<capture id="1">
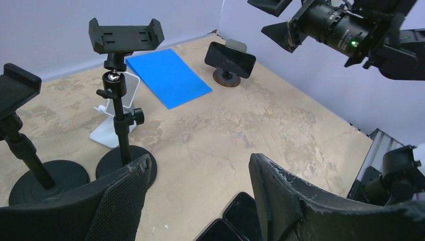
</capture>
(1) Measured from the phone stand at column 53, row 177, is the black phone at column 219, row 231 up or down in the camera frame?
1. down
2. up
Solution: 1.
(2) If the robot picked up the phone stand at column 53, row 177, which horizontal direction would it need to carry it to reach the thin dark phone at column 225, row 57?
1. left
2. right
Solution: 2.
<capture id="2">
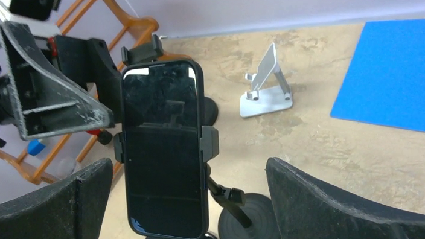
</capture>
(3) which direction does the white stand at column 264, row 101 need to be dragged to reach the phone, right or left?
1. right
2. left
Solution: 2.
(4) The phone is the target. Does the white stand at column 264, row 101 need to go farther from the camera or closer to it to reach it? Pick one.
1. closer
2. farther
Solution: 1.
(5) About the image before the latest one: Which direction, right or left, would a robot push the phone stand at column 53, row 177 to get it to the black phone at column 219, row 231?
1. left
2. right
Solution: 2.
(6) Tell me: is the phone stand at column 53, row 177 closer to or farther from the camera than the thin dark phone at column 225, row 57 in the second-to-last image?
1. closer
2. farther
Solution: 1.
